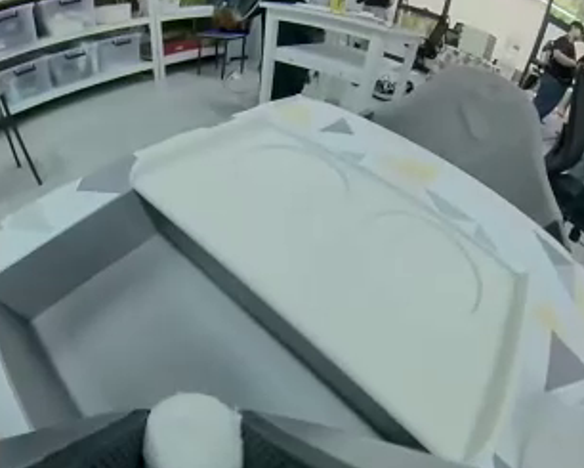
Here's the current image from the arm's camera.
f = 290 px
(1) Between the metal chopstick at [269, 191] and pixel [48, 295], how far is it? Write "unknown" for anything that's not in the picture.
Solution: unknown
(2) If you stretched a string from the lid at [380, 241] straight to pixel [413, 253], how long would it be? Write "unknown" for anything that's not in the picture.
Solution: Approximately 21 mm
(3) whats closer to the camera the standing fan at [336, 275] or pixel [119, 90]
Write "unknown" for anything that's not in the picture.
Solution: unknown
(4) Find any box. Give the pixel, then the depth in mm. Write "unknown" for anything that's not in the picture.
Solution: [56, 331], 142 mm
